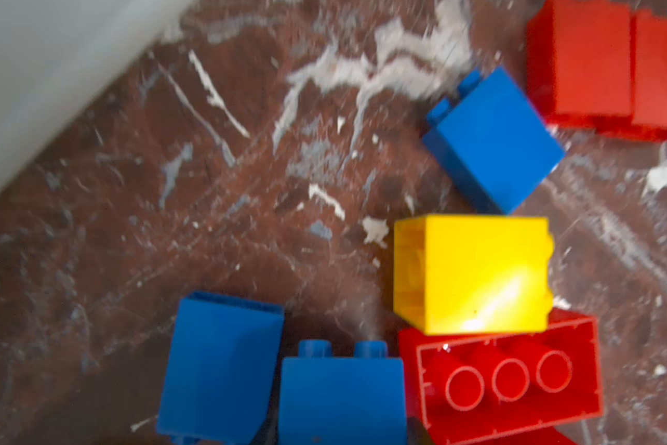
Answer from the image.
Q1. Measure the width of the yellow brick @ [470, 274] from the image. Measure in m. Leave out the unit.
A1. 0.032

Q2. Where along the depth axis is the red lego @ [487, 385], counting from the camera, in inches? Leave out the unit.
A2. 4.5

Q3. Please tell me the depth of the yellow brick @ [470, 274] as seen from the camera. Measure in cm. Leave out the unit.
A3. 10.2

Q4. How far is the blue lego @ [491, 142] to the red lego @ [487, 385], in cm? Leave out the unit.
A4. 7.6

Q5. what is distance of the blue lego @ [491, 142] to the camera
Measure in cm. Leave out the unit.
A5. 12.0

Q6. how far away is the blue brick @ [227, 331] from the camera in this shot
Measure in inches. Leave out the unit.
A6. 4.2

